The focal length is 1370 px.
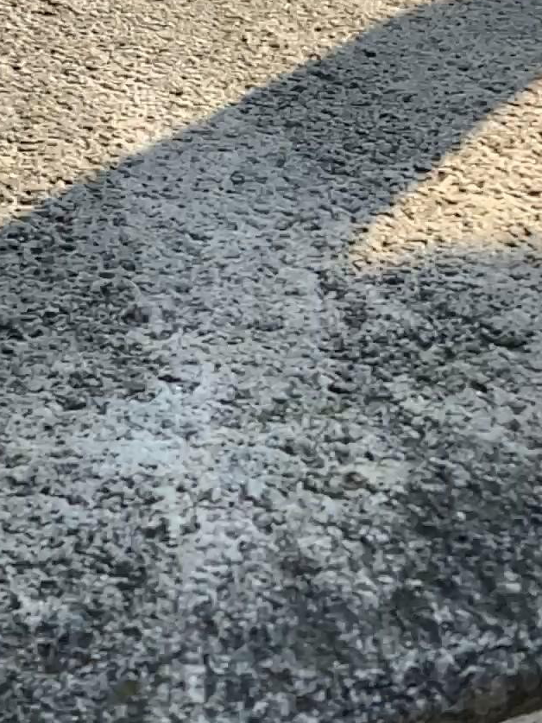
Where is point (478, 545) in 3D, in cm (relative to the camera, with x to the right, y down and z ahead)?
(7, 6, 48)

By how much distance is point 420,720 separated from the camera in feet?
1.47

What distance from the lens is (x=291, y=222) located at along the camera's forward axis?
2.15ft

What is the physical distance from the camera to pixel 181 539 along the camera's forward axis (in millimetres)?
485

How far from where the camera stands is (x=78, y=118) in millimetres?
741

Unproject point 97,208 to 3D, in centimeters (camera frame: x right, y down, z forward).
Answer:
(-8, -7, 66)

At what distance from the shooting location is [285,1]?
880 mm

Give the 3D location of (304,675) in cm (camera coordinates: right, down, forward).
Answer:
(1, 10, 44)

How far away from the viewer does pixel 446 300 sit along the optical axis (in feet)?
1.98

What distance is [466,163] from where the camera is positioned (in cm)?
70

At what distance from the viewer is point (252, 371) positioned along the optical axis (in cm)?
56

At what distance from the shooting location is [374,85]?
2.54ft

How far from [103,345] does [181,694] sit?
0.60ft
